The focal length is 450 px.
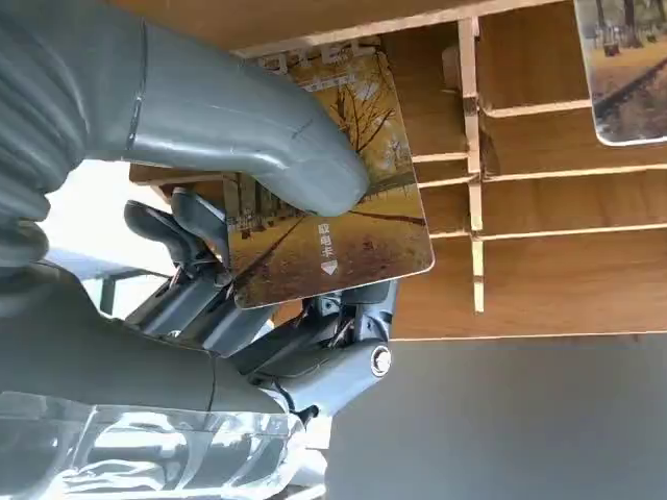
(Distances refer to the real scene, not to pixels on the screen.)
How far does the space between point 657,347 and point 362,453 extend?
19.9 centimetres

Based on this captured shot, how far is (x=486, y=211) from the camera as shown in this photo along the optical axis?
7.04 inches

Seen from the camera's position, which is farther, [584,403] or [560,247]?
[584,403]

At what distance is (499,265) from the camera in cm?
22.4

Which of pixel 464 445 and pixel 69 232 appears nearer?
pixel 464 445

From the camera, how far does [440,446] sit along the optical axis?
11.38 inches

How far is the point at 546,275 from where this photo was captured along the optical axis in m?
0.212

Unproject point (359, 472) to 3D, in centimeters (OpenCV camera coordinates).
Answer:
(1.8, 15.2, 30.5)

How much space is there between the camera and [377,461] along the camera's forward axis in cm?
30.3

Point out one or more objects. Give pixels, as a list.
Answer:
- card (342, 246)

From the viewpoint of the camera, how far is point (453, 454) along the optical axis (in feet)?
0.928

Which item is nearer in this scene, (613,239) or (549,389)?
(613,239)

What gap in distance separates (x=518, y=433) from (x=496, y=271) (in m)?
0.118

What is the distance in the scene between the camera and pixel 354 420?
325 millimetres

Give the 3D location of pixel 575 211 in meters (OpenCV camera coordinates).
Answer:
(0.091, -0.014, 0.164)

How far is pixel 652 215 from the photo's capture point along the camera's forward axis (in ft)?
0.499

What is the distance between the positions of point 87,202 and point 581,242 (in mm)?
391

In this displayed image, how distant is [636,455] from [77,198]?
1.458ft
